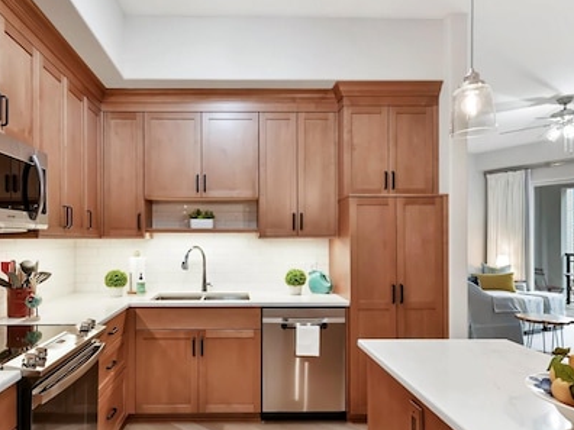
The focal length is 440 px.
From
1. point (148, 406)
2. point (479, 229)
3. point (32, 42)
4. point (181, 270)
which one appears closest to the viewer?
point (32, 42)

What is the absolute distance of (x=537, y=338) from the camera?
6.22m

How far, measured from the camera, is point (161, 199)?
3402 millimetres

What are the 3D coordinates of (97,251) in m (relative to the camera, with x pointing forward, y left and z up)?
(3.54, 1.61, -0.31)

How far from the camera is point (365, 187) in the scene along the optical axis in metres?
3.39

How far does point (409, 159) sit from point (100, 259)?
2.62m

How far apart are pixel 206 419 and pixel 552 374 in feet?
8.57

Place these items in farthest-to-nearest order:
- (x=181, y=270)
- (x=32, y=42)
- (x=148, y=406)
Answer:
(x=181, y=270) > (x=148, y=406) > (x=32, y=42)

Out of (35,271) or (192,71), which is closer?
(35,271)

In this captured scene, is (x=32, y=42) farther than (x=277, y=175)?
No

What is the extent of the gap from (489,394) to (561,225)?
23.3ft

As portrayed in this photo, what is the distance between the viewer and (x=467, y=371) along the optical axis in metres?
1.48

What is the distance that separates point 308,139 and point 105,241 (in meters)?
1.89

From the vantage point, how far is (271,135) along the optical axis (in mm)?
3486

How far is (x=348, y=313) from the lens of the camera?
3.23m

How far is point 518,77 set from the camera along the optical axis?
178 inches

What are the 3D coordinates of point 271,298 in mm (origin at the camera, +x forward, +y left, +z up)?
(3324, 128, -653)

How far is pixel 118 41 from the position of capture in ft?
9.79

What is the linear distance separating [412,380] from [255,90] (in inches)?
103

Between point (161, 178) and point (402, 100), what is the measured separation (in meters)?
1.94

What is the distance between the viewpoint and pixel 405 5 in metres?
3.21

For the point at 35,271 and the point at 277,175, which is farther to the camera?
the point at 277,175

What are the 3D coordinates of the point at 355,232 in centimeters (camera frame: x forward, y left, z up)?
(328, -49, -14)
